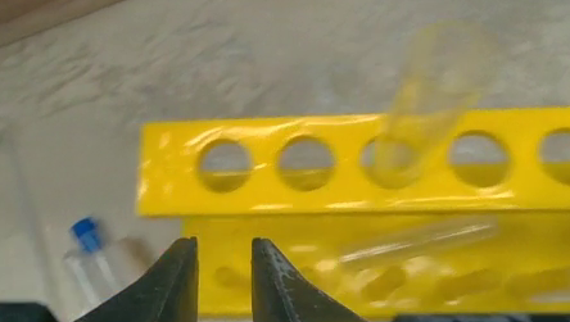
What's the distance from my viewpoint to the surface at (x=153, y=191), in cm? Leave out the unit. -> 21.8
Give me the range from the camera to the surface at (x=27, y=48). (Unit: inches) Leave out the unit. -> 13.4
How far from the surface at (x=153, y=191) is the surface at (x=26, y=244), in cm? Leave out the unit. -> 13.6
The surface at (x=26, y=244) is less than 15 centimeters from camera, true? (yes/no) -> No
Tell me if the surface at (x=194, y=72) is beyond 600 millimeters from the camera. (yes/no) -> No
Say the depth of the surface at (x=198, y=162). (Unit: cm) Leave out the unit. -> 22.1
